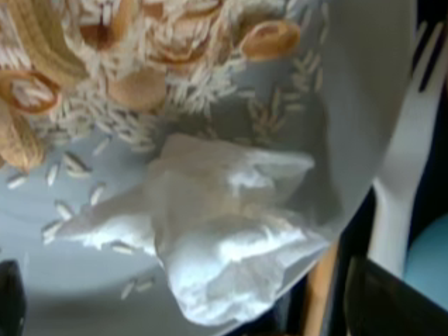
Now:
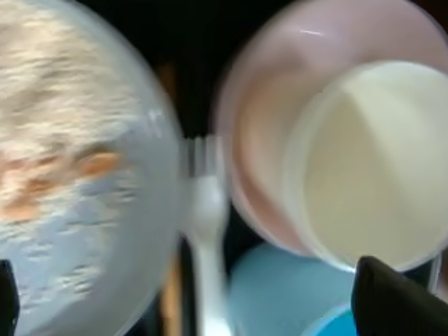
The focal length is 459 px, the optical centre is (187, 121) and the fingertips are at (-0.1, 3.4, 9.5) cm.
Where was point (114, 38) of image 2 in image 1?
out of view
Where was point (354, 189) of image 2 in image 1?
out of view
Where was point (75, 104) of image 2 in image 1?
out of view
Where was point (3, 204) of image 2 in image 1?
[118, 75]
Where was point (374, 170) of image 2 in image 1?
out of view
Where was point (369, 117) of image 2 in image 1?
out of view
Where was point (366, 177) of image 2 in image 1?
out of view
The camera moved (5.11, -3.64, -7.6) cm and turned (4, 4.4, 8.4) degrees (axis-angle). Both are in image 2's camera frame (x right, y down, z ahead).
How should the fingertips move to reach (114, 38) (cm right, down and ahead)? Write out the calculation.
In image 1: out of view, so can't triangulate
Estimated depth ≈ 19.6 cm
Right of the camera = (x - centre x) * depth / focal length = (114 - 187) * 19.6 / 459 = -3.1 cm
Down from the camera = (y - centre y) * depth / focal length = (38 - 121) * 19.6 / 459 = -3.5 cm
Offset = (right, down, depth) - fingertips = (-3.1, -3.5, 19.6) - (-0.1, 3.4, 9.5) = (-3.0, -6.9, 10.1) cm
Between the fingers? no
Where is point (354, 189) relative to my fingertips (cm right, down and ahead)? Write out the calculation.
In image 1: out of view, so can't triangulate
Estimated depth ≈ 16.9 cm
Right of the camera = (x - centre x) * depth / focal length = (354 - 187) * 16.9 / 459 = 6.1 cm
Down from the camera = (y - centre y) * depth / focal length = (189 - 121) * 16.9 / 459 = 2.5 cm
Offset = (right, down, depth) - fingertips = (6.1, 2.5, 16.9) - (-0.1, 3.4, 9.5) = (6.2, -0.9, 7.4) cm
Between the fingers? no
